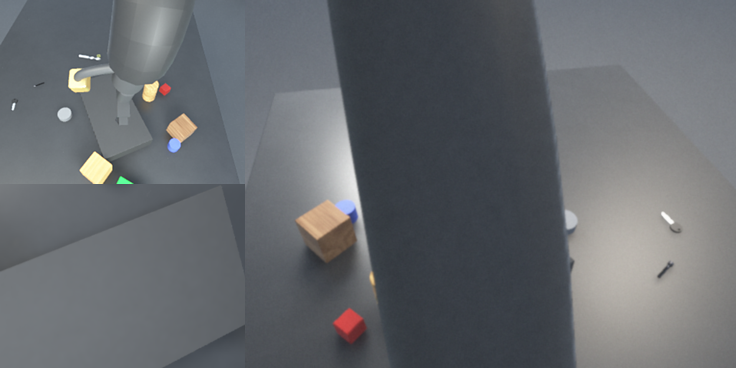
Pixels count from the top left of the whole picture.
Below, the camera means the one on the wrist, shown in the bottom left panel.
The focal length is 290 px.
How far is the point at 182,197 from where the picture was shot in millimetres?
318

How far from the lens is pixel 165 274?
0.871 ft

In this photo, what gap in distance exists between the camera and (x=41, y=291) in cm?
22.9

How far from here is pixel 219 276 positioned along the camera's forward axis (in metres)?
0.28

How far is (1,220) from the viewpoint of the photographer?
0.850ft

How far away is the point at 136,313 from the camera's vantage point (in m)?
0.26

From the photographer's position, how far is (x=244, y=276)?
29.5cm
